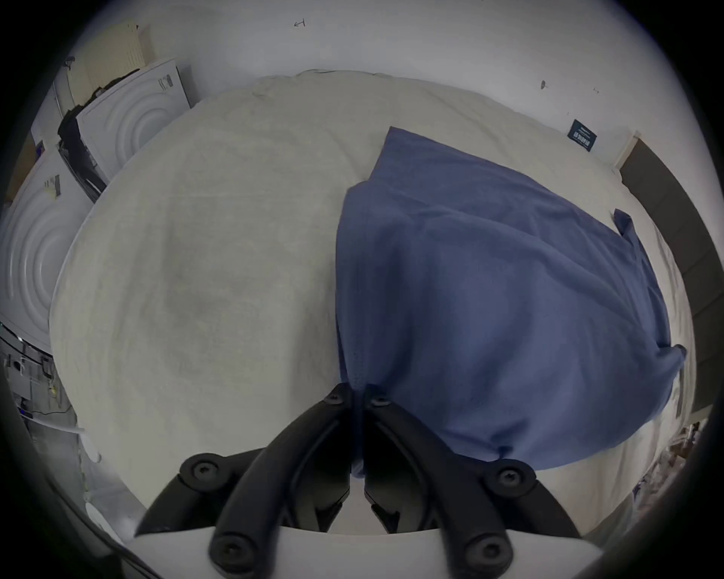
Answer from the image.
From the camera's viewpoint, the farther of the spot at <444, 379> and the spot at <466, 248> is the spot at <466, 248>.
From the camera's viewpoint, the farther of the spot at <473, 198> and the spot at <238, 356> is the spot at <473, 198>.
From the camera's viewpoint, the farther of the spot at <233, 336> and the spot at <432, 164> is the spot at <432, 164>.
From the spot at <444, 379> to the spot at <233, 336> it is 5 inches.
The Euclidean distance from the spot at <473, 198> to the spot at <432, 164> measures 2 inches.
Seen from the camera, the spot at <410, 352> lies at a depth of 5 inches.
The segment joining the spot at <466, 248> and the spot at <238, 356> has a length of 7 inches.
